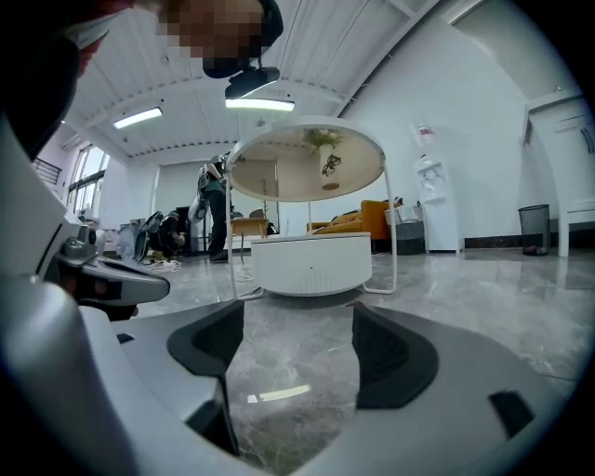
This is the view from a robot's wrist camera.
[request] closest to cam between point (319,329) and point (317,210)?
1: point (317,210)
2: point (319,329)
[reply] 2
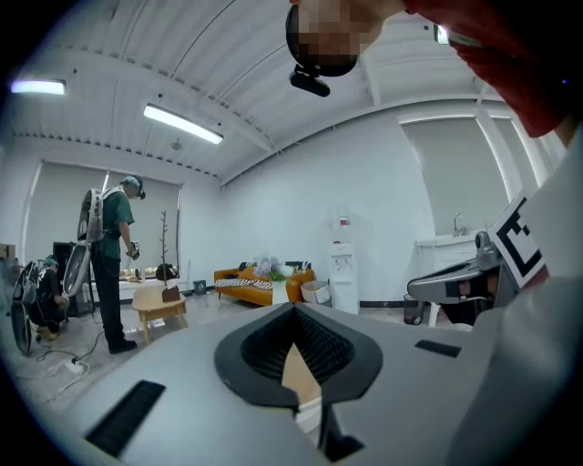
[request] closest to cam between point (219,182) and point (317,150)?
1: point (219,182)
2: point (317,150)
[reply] 2
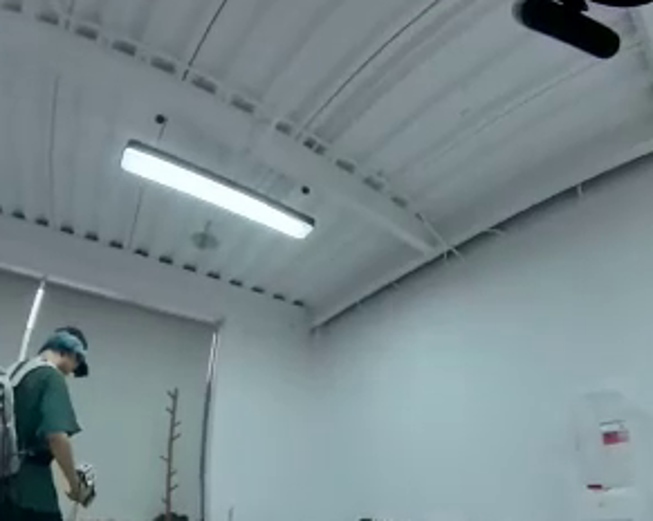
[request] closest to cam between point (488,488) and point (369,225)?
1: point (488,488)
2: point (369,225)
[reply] 1
